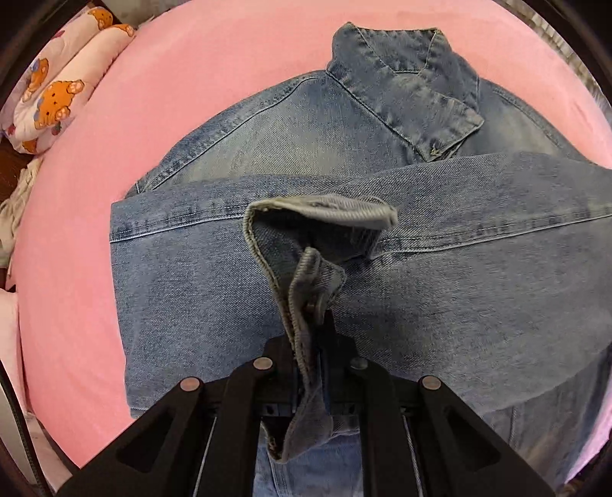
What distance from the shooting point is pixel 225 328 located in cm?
14.4

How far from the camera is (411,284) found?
133mm

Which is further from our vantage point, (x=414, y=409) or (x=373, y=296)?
(x=373, y=296)

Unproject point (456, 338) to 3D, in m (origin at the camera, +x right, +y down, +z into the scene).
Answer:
(0.098, 0.052, 0.121)

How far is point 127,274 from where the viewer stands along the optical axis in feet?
0.554

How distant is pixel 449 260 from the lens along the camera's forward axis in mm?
132

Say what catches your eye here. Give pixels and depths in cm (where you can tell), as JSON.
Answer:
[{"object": "pink bed cover", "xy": [69, 268]}, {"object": "sleeve cuff", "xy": [302, 275]}, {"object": "blue denim jacket", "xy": [344, 126], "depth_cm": 15.7}]

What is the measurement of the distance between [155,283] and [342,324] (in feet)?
0.478

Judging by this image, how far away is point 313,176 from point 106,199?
0.878 ft

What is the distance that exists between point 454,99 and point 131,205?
1.053ft

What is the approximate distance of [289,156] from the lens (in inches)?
6.19

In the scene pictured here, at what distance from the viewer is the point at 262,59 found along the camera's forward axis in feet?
0.688

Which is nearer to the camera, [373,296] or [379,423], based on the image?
[379,423]

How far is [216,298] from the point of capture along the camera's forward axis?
0.490 feet

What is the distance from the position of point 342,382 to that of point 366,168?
0.130 meters

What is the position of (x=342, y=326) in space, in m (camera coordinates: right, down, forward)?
(0.022, 0.040, 0.131)

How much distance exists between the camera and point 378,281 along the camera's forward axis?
0.135m

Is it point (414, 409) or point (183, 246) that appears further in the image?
point (183, 246)
